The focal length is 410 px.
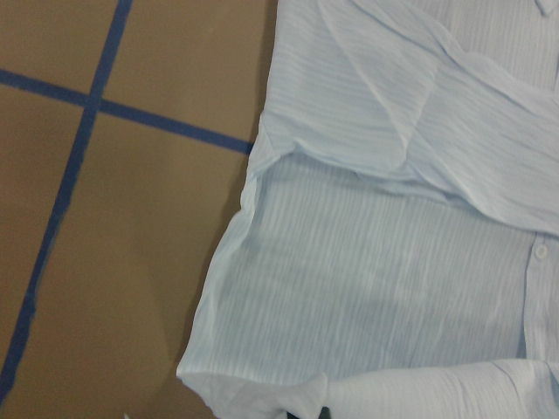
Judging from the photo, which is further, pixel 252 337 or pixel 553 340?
pixel 553 340

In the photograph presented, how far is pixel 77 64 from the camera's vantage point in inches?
11.55

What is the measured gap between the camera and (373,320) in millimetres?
318

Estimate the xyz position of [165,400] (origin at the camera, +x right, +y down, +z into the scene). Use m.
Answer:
(-0.079, 0.130, 0.281)

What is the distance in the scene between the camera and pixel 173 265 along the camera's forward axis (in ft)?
0.957

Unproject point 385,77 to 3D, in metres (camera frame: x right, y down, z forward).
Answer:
(0.090, -0.114, 0.344)

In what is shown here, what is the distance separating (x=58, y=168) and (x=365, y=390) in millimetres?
246

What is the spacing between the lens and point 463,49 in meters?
0.363

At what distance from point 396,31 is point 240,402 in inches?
12.43

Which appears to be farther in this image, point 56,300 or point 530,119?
point 530,119

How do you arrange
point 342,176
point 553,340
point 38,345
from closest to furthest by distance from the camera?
point 38,345 < point 342,176 < point 553,340

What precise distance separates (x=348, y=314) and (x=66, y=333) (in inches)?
7.88

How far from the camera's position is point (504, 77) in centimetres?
36.9

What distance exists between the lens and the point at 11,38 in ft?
0.936

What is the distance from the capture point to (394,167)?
0.336 m

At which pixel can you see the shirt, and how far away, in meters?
[394, 288], 0.324 meters

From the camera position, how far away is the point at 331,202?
322mm

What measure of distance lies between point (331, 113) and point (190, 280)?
171mm
